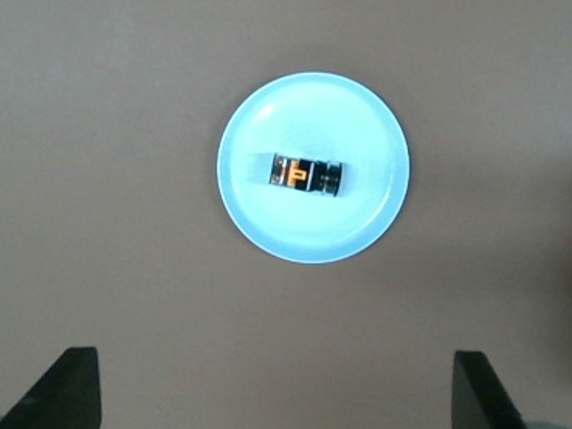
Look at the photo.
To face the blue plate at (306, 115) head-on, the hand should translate 0.2cm to the right and 6.5cm up.
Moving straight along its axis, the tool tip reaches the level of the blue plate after 43.8cm.
